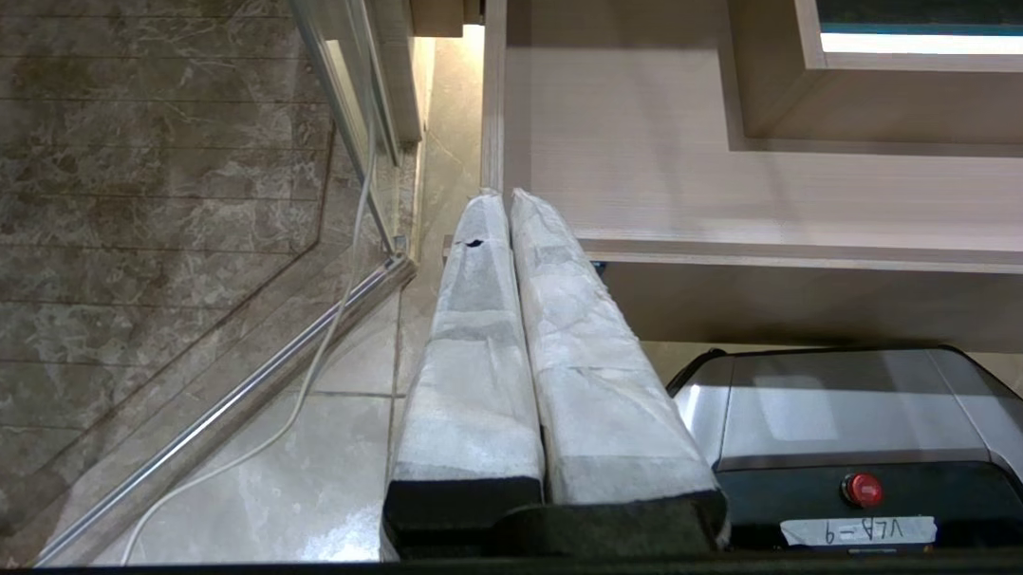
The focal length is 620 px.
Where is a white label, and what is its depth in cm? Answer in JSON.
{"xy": [828, 530], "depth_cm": 47.6}
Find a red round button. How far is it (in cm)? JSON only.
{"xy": [863, 488], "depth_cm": 47.5}
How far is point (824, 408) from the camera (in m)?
0.501
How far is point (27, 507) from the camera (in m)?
0.682
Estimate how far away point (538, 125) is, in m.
0.585
